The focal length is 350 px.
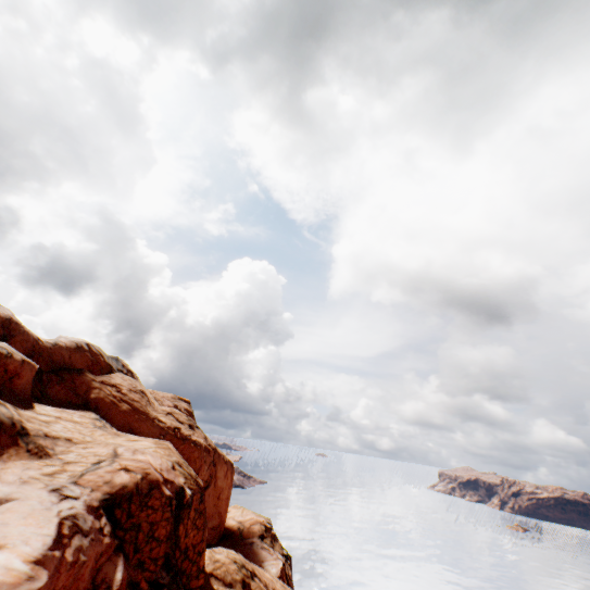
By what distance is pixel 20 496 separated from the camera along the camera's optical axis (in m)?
13.3

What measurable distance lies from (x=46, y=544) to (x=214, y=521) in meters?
29.4

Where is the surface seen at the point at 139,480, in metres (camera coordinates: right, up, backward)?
(-7.38, -8.81, -16.46)

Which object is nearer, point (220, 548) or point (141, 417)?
point (220, 548)

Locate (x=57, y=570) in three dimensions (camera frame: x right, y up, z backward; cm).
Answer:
(-732, -849, -1067)

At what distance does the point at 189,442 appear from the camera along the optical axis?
31.8 metres

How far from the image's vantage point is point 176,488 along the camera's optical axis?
1808 cm

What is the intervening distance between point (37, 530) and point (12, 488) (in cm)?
296

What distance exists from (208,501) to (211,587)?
50.3ft

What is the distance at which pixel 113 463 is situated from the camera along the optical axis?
56.4 feet

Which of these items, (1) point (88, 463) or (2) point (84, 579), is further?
(1) point (88, 463)

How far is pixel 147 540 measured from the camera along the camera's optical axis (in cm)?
1496

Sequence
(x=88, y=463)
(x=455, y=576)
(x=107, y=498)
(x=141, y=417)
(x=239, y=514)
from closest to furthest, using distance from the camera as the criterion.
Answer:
(x=107, y=498)
(x=88, y=463)
(x=141, y=417)
(x=239, y=514)
(x=455, y=576)

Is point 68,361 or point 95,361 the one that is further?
point 95,361

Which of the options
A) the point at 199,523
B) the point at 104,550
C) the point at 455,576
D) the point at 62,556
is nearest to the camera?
the point at 62,556

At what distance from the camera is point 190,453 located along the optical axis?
102 ft

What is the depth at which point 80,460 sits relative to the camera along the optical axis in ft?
55.6

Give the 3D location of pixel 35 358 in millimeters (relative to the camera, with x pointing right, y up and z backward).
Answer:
(-18866, -4599, -24810)

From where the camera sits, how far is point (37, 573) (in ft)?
33.5

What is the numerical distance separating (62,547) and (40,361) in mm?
17932

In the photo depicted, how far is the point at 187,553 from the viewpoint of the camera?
18.1m

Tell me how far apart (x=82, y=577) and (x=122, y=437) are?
10.9m

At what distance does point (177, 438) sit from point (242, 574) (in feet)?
38.4
